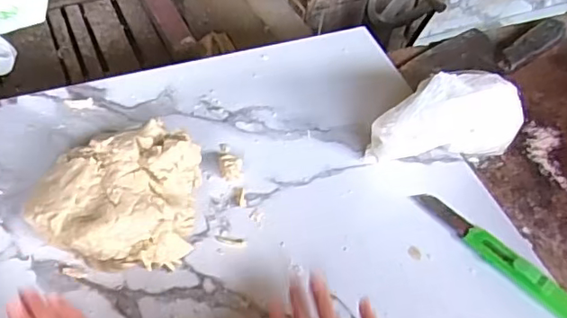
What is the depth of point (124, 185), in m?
0.411
